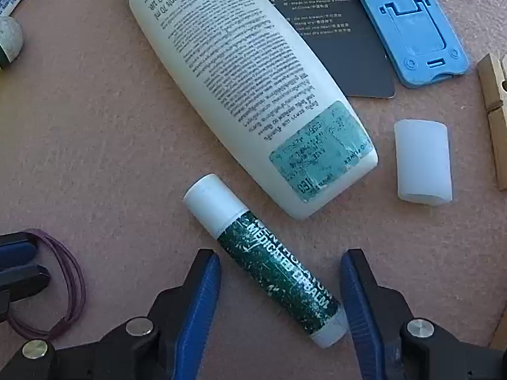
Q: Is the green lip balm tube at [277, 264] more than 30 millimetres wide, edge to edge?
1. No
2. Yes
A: 1. No
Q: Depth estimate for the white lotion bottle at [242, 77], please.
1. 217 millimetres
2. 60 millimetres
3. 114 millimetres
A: 3. 114 millimetres
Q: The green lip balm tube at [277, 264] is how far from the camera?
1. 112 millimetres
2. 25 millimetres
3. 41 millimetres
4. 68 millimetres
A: 1. 112 millimetres
